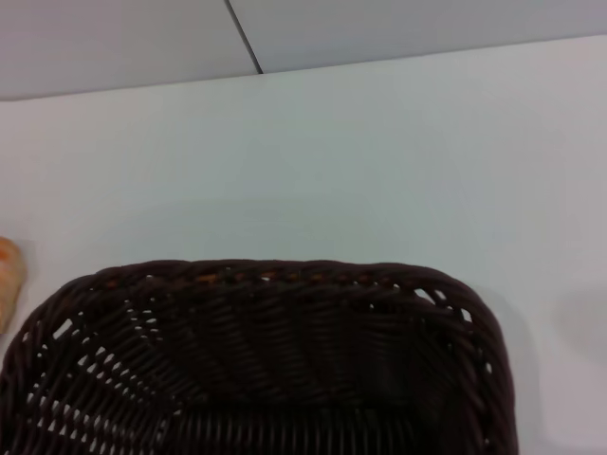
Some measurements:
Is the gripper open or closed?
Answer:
Can't tell; no gripper fingers are visible
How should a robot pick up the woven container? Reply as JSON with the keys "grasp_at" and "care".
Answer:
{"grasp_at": "the thick woven rim", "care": "grip gently and lift it level so the weave isn't bent or snagged"}
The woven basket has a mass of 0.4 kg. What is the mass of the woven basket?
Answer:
The woven basket has a mass of 0.4 kg.
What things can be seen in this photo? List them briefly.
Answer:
Dark woven basket, white surface, grey-white panels, part of an orange-tan object
Tell me how far it is between the spot at pixel <442, 61> and the point at <9, 280>. Reply in plain English.
Answer:
distance from the spot at pixel <442, 61> to the point at <9, 280> is roughly 0.32 metres
